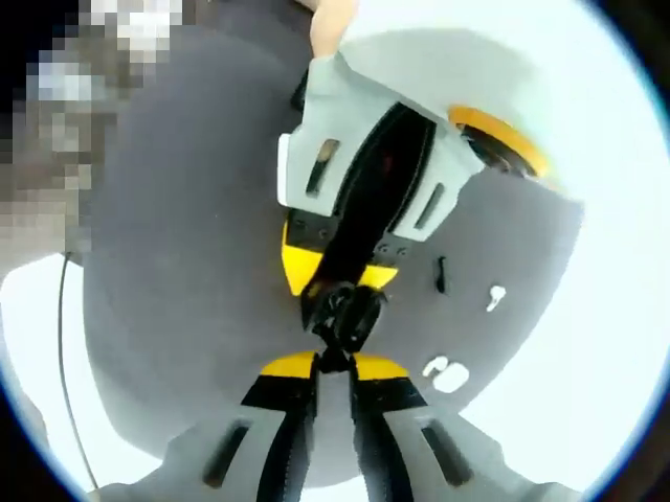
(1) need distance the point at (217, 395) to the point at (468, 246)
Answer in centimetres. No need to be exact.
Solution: 29 centimetres.
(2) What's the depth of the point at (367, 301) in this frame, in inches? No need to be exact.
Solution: 5 inches.
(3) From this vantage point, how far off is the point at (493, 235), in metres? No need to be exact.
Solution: 0.18 metres.
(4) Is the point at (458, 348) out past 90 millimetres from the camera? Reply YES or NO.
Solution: YES.
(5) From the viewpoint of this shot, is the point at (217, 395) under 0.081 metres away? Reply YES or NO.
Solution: NO.
